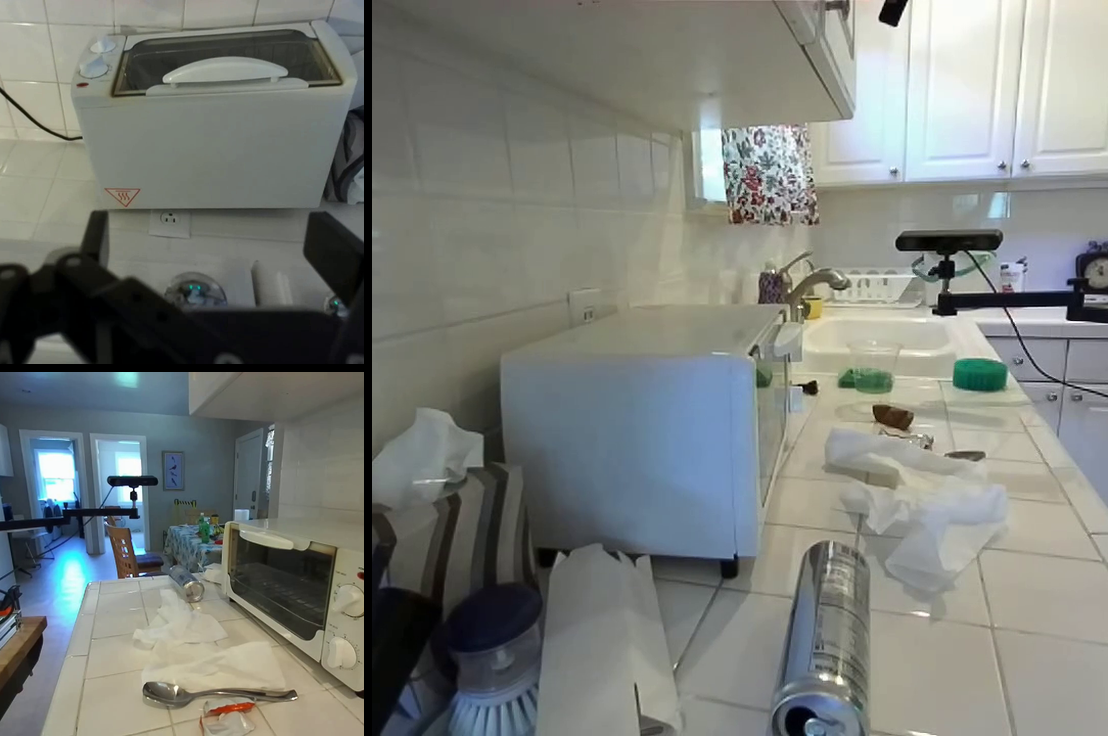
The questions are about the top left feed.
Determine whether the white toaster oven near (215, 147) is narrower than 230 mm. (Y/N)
N
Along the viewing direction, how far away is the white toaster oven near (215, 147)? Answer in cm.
52.2 cm
